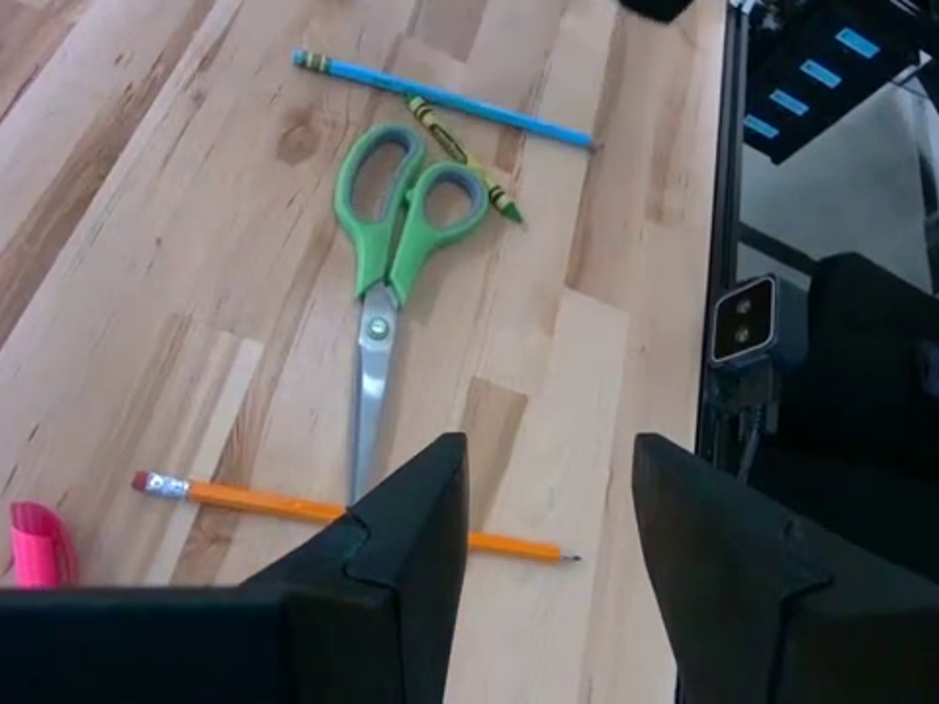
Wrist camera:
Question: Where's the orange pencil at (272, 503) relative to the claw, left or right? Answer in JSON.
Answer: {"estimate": "left"}

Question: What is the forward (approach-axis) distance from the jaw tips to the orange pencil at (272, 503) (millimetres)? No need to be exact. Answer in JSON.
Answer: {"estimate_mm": 120}

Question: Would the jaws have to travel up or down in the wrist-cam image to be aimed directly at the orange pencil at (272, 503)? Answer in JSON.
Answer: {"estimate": "down"}

